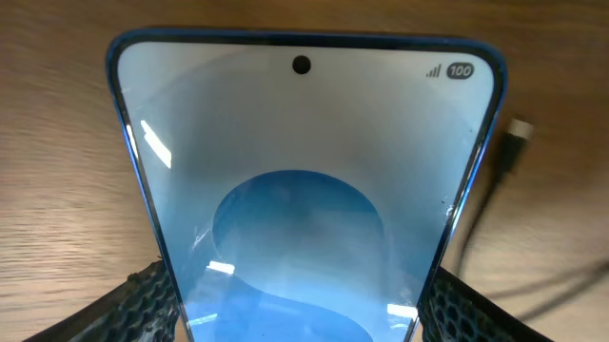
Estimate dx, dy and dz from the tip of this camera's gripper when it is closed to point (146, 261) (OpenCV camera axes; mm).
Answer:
(-84, 15, 69)

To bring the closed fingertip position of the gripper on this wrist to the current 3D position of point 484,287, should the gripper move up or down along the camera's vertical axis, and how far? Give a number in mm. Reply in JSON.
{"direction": "down", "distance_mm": 43}

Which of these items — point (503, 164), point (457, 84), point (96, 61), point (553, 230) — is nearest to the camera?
point (457, 84)

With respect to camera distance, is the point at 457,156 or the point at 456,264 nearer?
the point at 457,156

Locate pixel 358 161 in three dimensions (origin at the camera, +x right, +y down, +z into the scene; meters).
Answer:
(0.011, -0.002, 0.066)

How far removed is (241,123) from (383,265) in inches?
2.05

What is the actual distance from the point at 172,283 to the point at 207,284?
11 millimetres

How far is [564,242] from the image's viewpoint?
0.192m

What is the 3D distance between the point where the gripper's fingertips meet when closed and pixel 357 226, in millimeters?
31

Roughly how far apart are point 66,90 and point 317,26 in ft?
0.341

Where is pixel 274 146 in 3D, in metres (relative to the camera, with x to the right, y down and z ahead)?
(-0.006, -0.005, 0.066)

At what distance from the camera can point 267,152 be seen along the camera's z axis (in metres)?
0.067

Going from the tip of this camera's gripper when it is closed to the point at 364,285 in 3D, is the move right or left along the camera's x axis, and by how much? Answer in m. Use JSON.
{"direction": "right", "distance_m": 0.018}

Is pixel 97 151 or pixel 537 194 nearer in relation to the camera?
pixel 97 151

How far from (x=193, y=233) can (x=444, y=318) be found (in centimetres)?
6.7

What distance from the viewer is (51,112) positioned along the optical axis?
12.6cm

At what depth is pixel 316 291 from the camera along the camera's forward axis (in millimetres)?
88

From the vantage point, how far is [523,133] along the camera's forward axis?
0.152 metres

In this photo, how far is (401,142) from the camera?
0.207ft

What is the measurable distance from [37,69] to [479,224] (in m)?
0.224

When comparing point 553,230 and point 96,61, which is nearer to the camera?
point 96,61

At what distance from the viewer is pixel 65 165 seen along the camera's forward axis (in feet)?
0.448

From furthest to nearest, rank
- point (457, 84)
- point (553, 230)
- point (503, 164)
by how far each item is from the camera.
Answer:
point (553, 230), point (503, 164), point (457, 84)

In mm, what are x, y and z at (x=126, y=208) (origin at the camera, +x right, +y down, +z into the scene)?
(-87, 18, 149)

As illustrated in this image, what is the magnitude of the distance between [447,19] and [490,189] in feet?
0.307

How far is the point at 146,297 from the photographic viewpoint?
0.075 meters

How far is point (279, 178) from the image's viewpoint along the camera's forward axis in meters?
0.070
